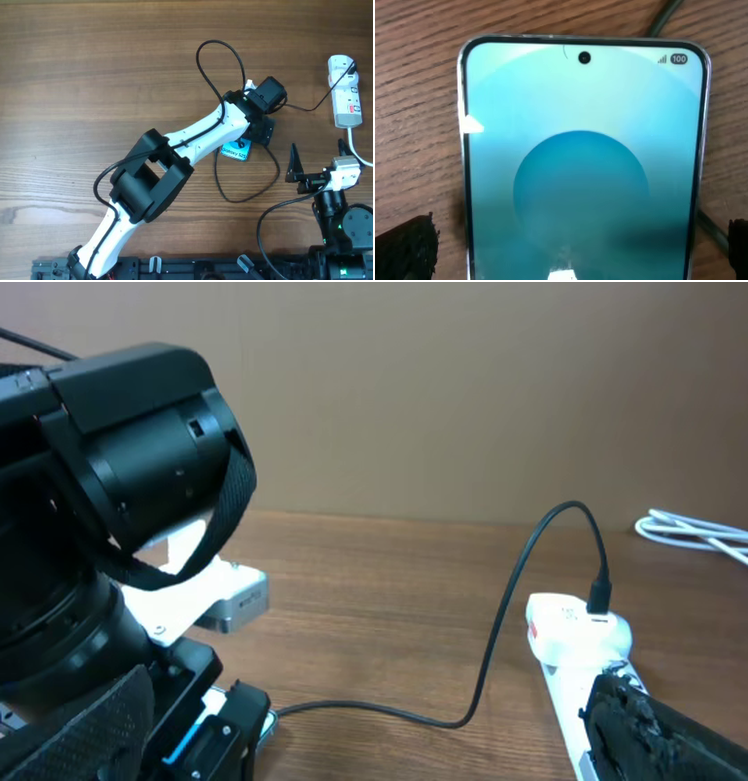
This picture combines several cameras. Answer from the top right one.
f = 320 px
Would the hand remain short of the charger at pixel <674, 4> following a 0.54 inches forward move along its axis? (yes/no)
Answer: yes
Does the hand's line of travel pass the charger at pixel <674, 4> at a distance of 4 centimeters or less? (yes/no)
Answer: no
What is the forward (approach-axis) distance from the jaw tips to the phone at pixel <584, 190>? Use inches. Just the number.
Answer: 0.2
